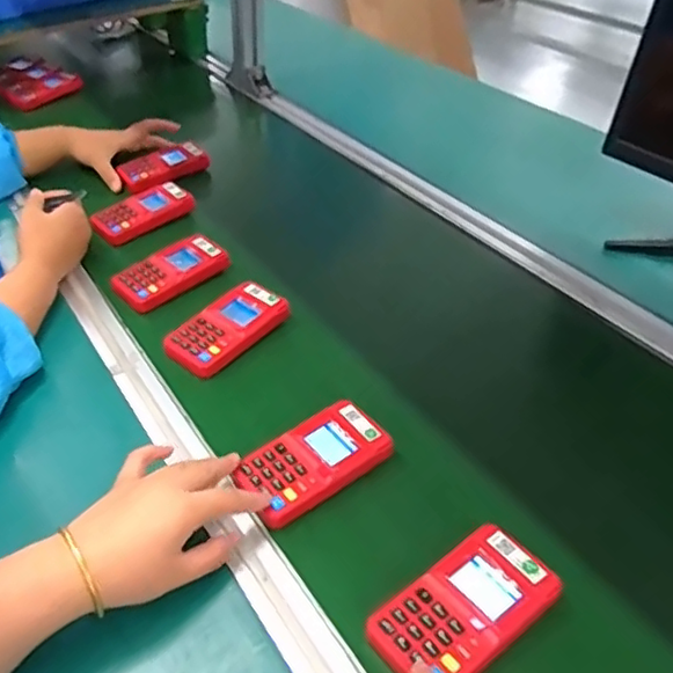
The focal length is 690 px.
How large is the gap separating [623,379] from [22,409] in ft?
2.052

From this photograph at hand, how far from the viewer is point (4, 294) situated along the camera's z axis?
2.112 feet

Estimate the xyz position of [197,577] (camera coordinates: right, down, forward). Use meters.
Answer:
(-0.094, 0.160, 0.451)

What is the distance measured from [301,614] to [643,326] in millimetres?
436

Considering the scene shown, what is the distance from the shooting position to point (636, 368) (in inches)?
31.47

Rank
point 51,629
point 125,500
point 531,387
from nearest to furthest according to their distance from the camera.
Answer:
point 51,629 < point 125,500 < point 531,387

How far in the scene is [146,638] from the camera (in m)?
0.428

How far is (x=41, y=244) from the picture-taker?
2.208 ft

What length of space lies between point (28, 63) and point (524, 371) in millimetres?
982

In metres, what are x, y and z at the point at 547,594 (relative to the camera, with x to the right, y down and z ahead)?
(0.130, 0.165, 0.472)

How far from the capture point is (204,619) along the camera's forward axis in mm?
443

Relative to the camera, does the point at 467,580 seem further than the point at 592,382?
No

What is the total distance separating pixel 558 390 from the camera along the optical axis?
841mm

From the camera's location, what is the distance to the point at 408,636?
0.447 meters

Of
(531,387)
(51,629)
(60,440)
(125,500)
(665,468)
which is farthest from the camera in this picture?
(531,387)

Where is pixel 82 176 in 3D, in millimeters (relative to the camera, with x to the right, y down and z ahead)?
(-350, -220, 903)

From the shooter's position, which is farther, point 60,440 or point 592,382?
point 592,382

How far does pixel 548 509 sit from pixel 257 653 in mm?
494

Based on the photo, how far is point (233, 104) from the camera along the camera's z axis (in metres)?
1.141

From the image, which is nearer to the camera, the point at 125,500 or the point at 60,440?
the point at 125,500

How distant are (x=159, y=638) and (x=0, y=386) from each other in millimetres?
264

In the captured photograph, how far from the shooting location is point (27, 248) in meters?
0.662

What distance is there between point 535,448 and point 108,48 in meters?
1.137
